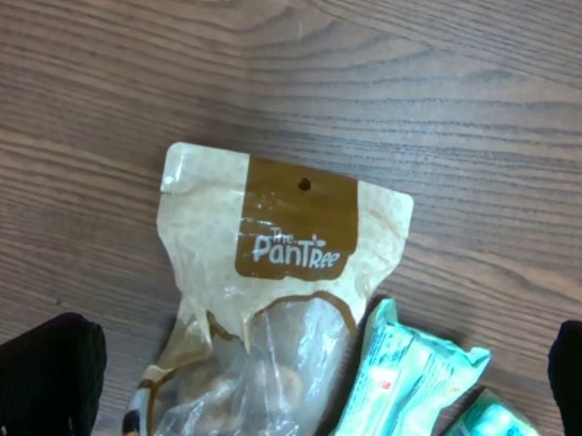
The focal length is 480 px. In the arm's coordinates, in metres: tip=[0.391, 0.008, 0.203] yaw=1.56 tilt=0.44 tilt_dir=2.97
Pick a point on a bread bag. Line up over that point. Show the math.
Bread bag: pixel (285, 247)
Going straight down, the gripper lands at: (298, 232)
Gap right in the image ≈ -0.007 m
Gap up in the image ≈ -0.007 m
Image right, in the arm's axes = (cos(yaw), sin(yaw)) = (cos(1.56), sin(1.56)) = (0.011, 1.000)
Image up, in the arm's axes = (-sin(yaw), cos(yaw)) = (-1.000, 0.011)
Move = gap right * image right + gap up * image up = -0.007 * (0.011, 1.000) + (-0.007) * (-1.000, 0.011) = (0.007, -0.007) m
Target = tip + move = (0.391, 0.008) + (0.007, -0.007) = (0.398, 0.001) m
Distance to move = sqrt(0.007^2 + (-0.007)^2) = 0.010 m
Lined up before moving (within 0.02 m)? 0.010 < 0.02, so yes
